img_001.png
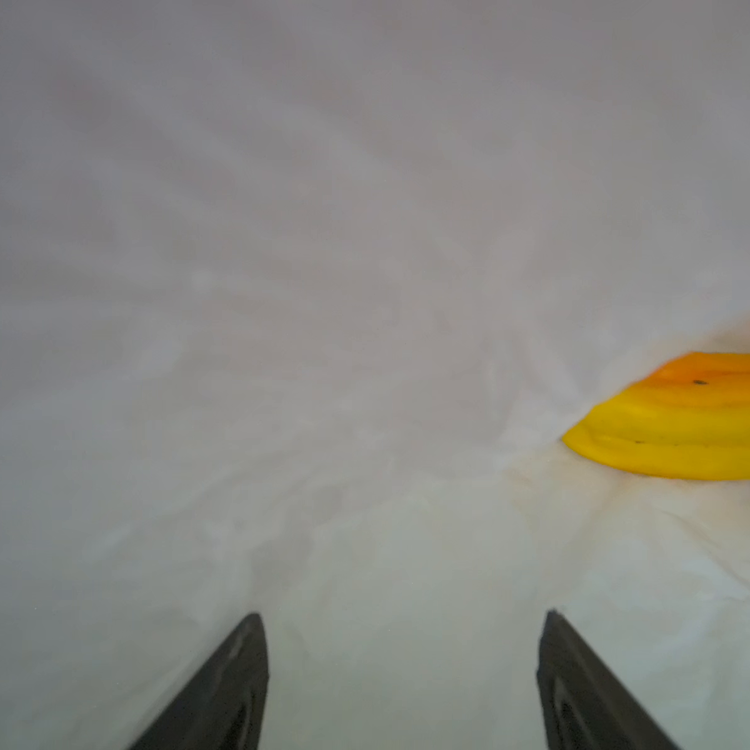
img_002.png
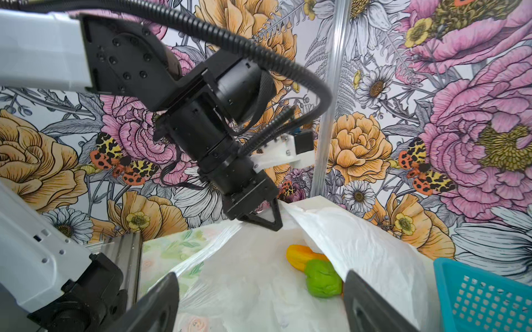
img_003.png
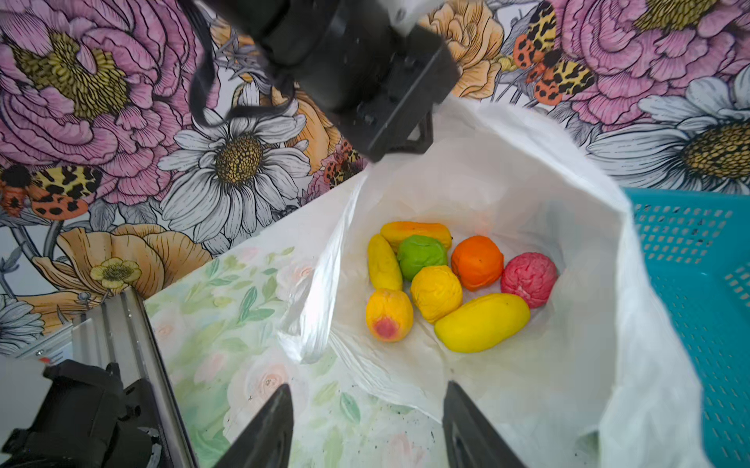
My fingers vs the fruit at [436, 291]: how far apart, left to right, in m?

right 0.092

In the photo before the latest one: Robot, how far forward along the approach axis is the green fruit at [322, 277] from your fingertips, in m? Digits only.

0.195

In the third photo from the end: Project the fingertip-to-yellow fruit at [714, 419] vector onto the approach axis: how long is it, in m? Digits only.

0.094

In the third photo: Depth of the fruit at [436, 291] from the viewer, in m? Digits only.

0.340

